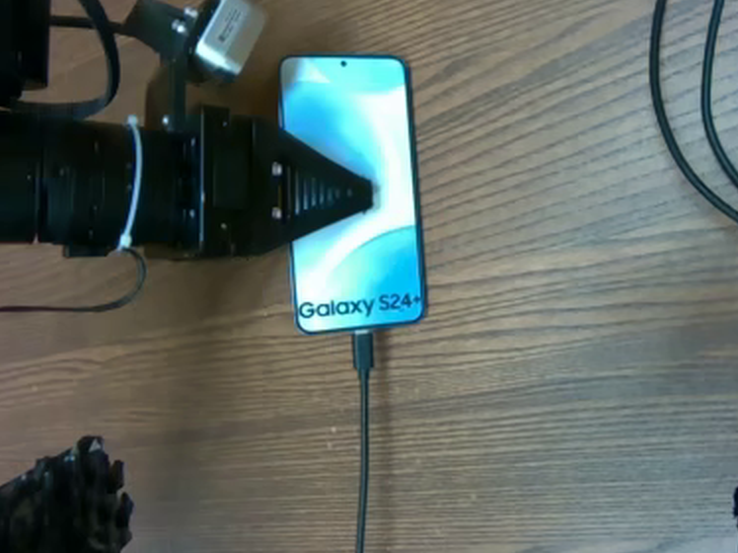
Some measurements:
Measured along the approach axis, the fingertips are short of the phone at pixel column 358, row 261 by 26 cm.
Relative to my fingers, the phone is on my left.
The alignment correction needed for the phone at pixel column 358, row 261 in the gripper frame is 5 cm to the left and 9 cm down.
